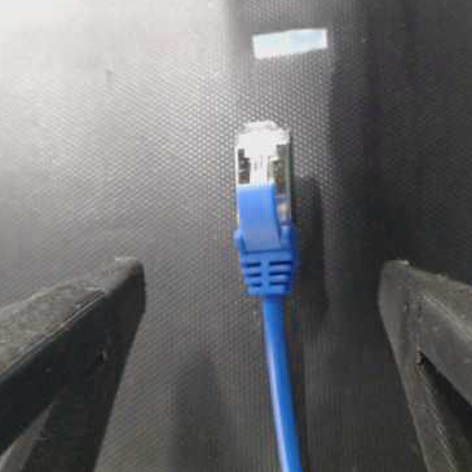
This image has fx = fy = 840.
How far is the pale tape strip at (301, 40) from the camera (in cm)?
19.6
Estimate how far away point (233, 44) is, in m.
0.198
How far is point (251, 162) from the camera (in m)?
0.161
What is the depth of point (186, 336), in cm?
18.7
